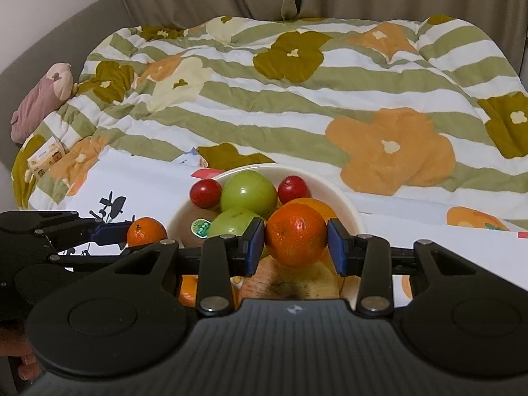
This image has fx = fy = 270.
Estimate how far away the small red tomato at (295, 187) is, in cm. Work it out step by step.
True size ≈ 2.8 cm
Edges: (278, 192), (306, 184)
Apparent size = √((306 - 278)² + (192 - 184)²) = 29 px
Depth = focal length × true size / apparent size = 270 × 2.8 / 29 = 26.1 cm
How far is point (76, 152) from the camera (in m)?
0.739
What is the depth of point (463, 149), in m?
0.500
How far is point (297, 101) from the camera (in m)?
0.702
